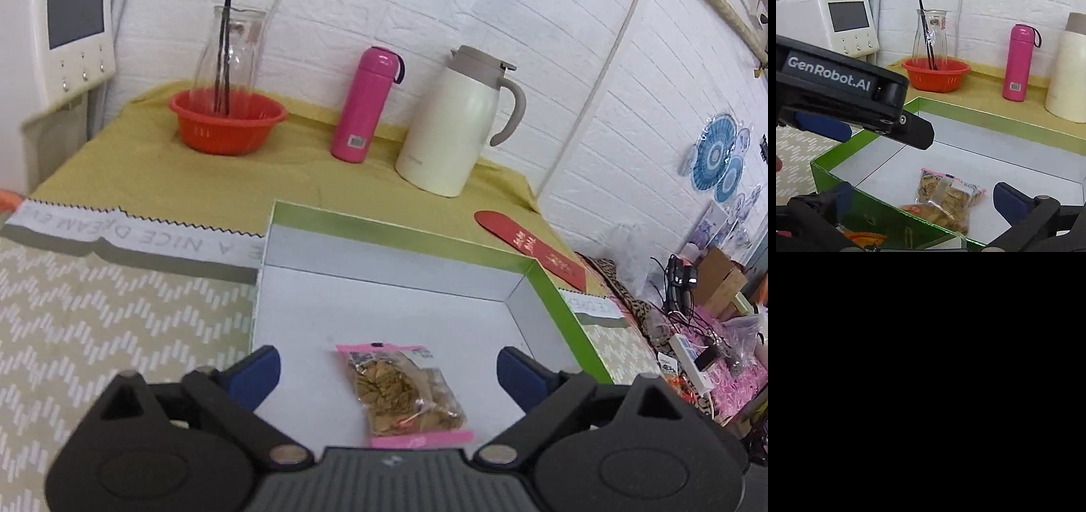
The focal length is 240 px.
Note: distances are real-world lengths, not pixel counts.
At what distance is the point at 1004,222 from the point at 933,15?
49.9 centimetres

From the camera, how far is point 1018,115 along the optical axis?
52.3cm

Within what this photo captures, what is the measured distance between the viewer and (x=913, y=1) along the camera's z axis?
0.700m

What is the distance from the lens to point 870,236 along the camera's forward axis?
0.174m

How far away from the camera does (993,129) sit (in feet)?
1.079

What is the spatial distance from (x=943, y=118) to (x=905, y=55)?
49.5 centimetres

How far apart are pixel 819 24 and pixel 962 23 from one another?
0.420 meters

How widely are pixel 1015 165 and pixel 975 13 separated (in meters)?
0.488

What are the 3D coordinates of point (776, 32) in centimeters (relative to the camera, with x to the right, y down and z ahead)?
(-56.0, -34.0, 69.6)

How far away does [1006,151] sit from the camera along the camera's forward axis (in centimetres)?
33.1

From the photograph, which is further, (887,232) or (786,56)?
(887,232)

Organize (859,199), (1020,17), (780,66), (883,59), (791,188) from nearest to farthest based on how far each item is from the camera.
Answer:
(780,66), (859,199), (791,188), (1020,17), (883,59)

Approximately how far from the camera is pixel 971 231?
0.734 feet

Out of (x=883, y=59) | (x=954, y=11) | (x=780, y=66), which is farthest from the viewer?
(x=883, y=59)

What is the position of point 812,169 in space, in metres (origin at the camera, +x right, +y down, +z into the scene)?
(-0.109, 0.040, 0.202)

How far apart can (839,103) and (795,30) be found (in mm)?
750

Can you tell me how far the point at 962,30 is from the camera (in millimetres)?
675

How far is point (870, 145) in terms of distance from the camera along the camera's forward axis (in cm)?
28.3

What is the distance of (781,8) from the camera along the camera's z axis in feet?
2.108

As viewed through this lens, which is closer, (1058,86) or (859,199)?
(859,199)

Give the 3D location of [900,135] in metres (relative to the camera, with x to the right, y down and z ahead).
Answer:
(-0.017, 0.005, 0.135)

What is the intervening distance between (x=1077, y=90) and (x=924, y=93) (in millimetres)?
376
